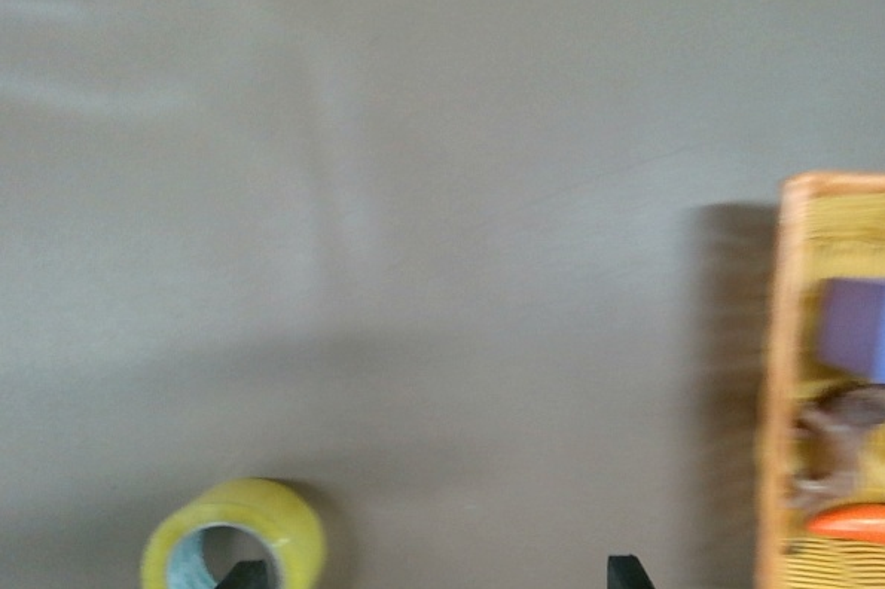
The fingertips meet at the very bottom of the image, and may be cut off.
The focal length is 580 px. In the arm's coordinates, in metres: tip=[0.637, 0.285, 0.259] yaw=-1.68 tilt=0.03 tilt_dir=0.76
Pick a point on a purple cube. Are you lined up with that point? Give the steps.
Purple cube: pixel (884, 327)
Where the gripper would land: (469, 408)
Error right in the picture ≈ 0.249 m
Error up in the picture ≈ 0.057 m
Picture right, in the arm's axes = (cos(yaw), sin(yaw)) = (cos(-1.68), sin(-1.68)) = (-0.109, -0.994)
Picture up, in the arm's axes = (-sin(yaw), cos(yaw)) = (0.994, -0.109)
Move = error right × picture right + error up × picture up = 0.249 × (-0.109, -0.994) + 0.057 × (0.994, -0.109) = (0.030, -0.254) m
New position = tip + move = (0.637, 0.285) + (0.030, -0.254) = (0.667, 0.031) m
Length of the move = √(0.030² + (-0.254)²) = 0.256 m
Lined up (within 0.02 m)? 0.256 ≥ 0.02, so no
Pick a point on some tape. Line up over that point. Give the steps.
Tape: pixel (262, 509)
Where the gripper would land: (469, 408)
Error right in the picture ≈ -0.135 m
Error up in the picture ≈ -0.059 m
Picture right, in the arm's axes = (cos(yaw), sin(yaw)) = (cos(-1.68), sin(-1.68)) = (-0.109, -0.994)
Picture up, in the arm's axes = (-sin(yaw), cos(yaw)) = (0.994, -0.109)
Move = error right × picture right + error up × picture up = -0.135 × (-0.109, -0.994) + (-0.059) × (0.994, -0.109) = (-0.044, 0.141) m
New position = tip + move = (0.637, 0.285) + (-0.044, 0.141) = (0.593, 0.426) m
Length of the move = √((-0.044)² + 0.141²) = 0.148 m
Already lined up (within 0.02 m)? 0.148 ≥ 0.02, so no
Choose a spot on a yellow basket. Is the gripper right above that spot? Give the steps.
Yellow basket: pixel (848, 223)
Where the gripper would land: (469, 408)
Error right in the picture ≈ 0.242 m
Error up in the picture ≈ 0.121 m
Picture right, in the arm's axes = (cos(yaw), sin(yaw)) = (cos(-1.68), sin(-1.68)) = (-0.109, -0.994)
Picture up, in the arm's axes = (-sin(yaw), cos(yaw)) = (0.994, -0.109)
Move = error right × picture right + error up × picture up = 0.242 × (-0.109, -0.994) + 0.121 × (0.994, -0.109) = (0.094, -0.254) m
New position = tip + move = (0.637, 0.285) + (0.094, -0.254) = (0.731, 0.031) m
Length of the move = √(0.094² + (-0.254)²) = 0.271 m
Lined up (within 0.02 m)? 0.271 ≥ 0.02, so no
